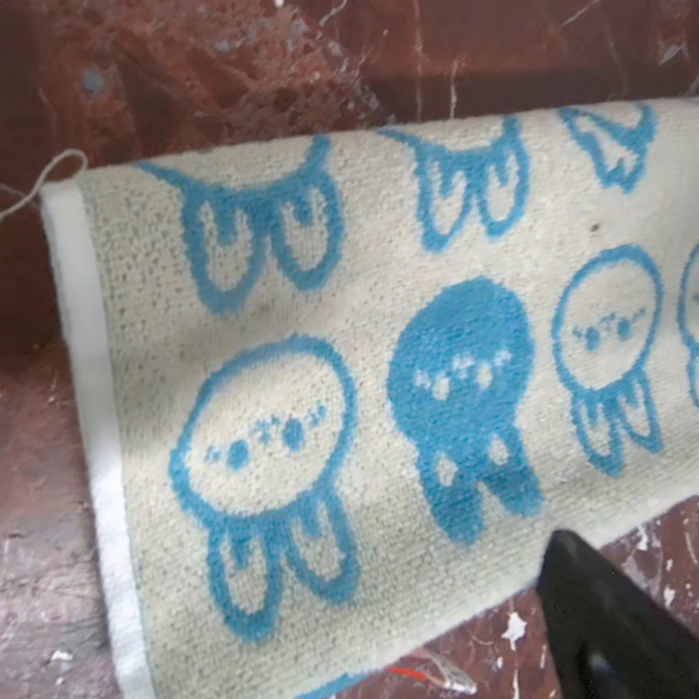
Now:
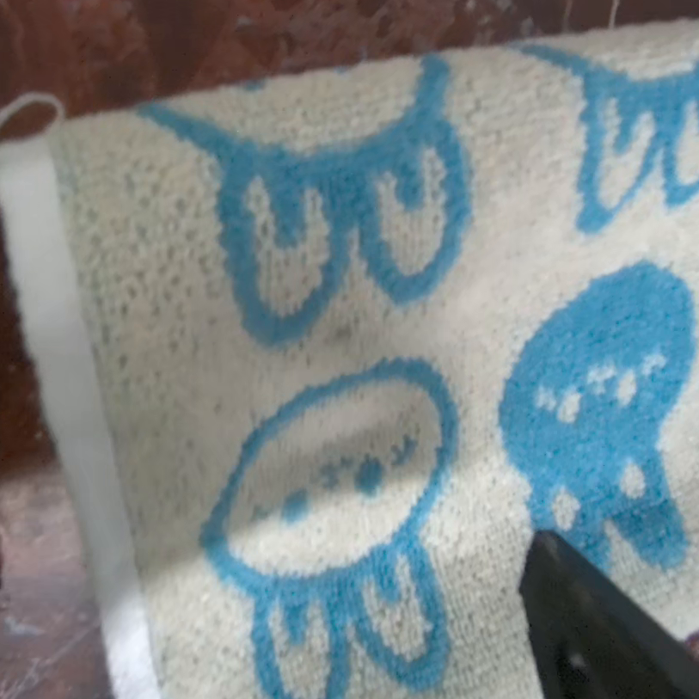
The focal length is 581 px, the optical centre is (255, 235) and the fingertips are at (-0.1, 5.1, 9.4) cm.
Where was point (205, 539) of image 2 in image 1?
[172, 470]
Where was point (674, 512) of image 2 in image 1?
[532, 476]
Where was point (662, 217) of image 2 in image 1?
[487, 244]
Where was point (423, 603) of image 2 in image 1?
[338, 538]
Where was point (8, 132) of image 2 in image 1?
[52, 175]
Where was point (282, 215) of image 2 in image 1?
[221, 225]
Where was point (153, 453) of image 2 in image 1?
[138, 382]
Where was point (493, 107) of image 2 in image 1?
[356, 164]
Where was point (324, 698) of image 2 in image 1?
[263, 608]
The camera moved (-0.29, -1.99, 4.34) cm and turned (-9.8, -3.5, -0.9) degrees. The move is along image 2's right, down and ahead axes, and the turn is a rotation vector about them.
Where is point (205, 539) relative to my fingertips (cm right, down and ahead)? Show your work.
In image 1: (172, 470)
Lens distortion: small
With the camera's turn undone = (172, 470) rotated by (9.8, 3.5, 0.9) degrees = (209, 359)
Disparity in y = 359 - 539 = -180 px
Pixels from centre = 359 - 235 = 124 px
Depth = (focal length * move down - pixels from centre * move ahead) / disparity = (581 * (-1.99) - 124 * 4.34) / (-180) = (-1156.19 - 538.16) / (-180) = -1694.35 / (-180) = 9.4 cm
Right of the camera: about -0.8 cm
Down from the camera: about 4.6 cm
Offset = (right, down, depth) - fingertips = (-0.8, 4.6, 9.4) - (-0.1, 5.1, 9.4) = (-0.7, -0.5, 0.0) cm
Between the fingers? yes
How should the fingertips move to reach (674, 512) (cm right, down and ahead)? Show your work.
In image 1: (532, 476)
Lens distortion: small
With the camera's turn undone = (532, 476) rotated by (9.8, 3.5, 0.9) degrees = (557, 376)
Disparity in y = 376 - 512 = -136 px
Pixels from centre = 376 - 235 = 141 px
Depth = (focal length * move down - pixels from centre * move ahead) / disparity = (581 * (-1.99) - 141 * 4.34) / (-136) = (-1156.19 - 611.94) / (-136) = -1768.13 / (-136) = 13.0 cm
Right of the camera: about 9.4 cm
Down from the camera: about 5.8 cm
Offset = (right, down, depth) - fingertips = (9.4, 5.8, 13.0) - (-0.1, 5.1, 9.4) = (9.5, 0.7, 3.6) cm
Between the fingers? no
